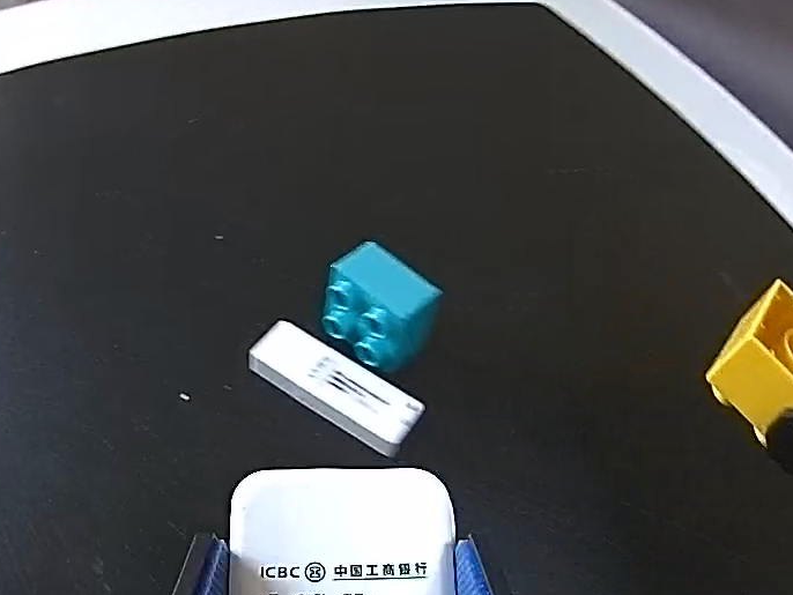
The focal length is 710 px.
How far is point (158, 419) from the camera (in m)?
0.231
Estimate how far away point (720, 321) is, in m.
0.292
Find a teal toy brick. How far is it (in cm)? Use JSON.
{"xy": [382, 307], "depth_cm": 23.1}
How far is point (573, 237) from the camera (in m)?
0.309
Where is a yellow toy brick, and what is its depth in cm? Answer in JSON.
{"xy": [780, 359], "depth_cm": 14.8}
